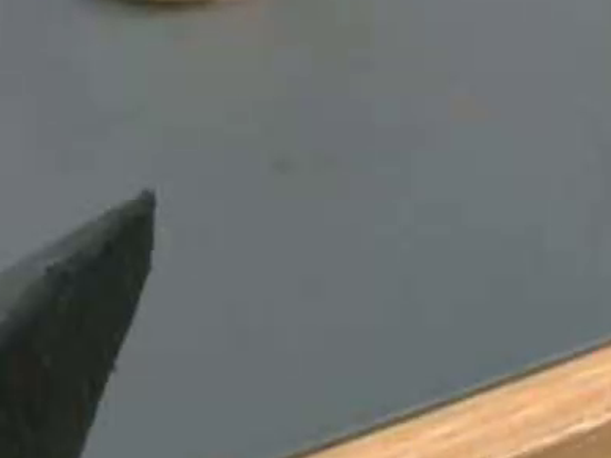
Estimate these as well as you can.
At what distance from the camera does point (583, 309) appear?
It's about 7.6 inches away.
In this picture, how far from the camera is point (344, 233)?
Around 9.0 inches.
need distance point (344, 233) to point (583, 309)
~2.9 inches
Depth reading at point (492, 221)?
Depth: 8.9 inches.
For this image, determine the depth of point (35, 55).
13.9 inches, roughly.
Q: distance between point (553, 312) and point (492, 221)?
approx 1.6 inches
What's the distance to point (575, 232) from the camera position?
It's about 8.6 inches away.
